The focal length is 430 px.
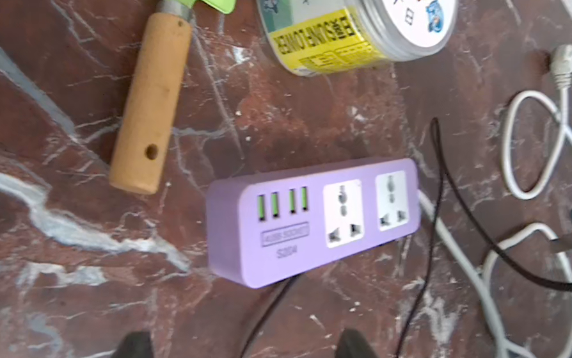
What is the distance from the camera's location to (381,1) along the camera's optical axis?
198 mm

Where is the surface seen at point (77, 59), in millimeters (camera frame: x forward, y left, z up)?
(184, 97, 51)

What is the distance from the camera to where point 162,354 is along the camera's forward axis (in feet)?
0.738

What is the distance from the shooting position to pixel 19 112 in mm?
170

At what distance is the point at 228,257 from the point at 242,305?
0.044 metres

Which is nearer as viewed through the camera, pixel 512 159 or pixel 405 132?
pixel 405 132

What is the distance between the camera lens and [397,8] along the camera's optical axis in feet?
0.672

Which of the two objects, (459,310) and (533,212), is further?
(533,212)

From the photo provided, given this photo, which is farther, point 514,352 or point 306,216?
point 514,352

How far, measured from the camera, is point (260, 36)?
25.7 centimetres

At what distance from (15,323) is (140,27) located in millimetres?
135

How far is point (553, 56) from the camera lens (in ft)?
1.906

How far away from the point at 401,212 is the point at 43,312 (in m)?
0.224

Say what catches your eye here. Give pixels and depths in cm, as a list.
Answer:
- long purple power strip (314, 221): 25.2 cm

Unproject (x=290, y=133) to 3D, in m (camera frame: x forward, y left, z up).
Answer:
(0.279, -0.001, 0.029)

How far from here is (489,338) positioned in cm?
47.0

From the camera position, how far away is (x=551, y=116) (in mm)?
591

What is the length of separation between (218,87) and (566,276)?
56.3 centimetres
